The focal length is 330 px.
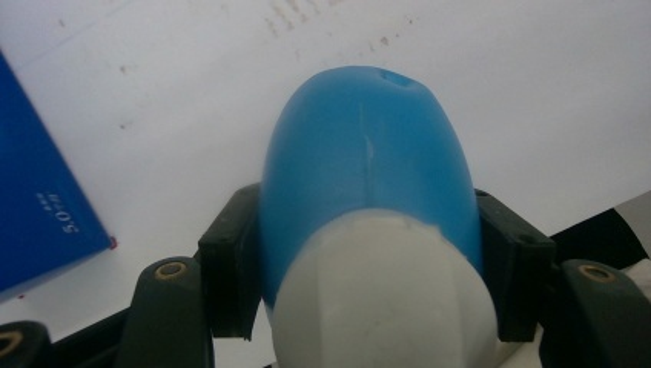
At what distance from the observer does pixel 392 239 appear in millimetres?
62

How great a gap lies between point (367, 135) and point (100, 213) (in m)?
0.271

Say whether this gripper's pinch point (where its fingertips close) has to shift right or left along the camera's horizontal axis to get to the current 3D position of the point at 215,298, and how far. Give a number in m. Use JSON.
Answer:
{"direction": "left", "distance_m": 0.034}

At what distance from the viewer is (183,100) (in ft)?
0.848

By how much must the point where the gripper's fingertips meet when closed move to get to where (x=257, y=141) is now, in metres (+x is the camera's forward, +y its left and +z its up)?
(0.145, 0.063, 0.041)

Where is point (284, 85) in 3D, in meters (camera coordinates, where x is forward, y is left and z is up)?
(0.254, 0.031, 0.076)

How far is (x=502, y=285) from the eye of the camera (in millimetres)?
75

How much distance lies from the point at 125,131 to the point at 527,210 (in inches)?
13.43

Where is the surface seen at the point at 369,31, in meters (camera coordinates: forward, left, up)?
(0.253, -0.033, 0.117)

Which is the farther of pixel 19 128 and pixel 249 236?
pixel 19 128

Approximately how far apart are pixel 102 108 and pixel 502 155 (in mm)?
332

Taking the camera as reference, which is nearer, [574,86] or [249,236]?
[249,236]

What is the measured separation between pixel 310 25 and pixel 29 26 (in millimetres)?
221

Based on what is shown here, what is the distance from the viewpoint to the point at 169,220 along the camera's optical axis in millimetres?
267

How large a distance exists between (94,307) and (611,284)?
0.339m

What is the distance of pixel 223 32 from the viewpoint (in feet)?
0.830

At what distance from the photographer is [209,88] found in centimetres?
25.7

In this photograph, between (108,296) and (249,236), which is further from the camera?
(108,296)

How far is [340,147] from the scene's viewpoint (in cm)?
7.9

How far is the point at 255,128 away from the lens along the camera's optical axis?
10.15 inches

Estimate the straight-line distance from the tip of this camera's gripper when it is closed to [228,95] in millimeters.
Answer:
183

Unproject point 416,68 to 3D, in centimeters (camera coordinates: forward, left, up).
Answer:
(27.6, -7.6, 9.7)

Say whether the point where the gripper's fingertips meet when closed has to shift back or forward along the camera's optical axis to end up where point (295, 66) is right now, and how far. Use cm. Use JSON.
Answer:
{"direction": "forward", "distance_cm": 14.0}

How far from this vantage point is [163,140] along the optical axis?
0.261 metres

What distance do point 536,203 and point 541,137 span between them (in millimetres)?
57
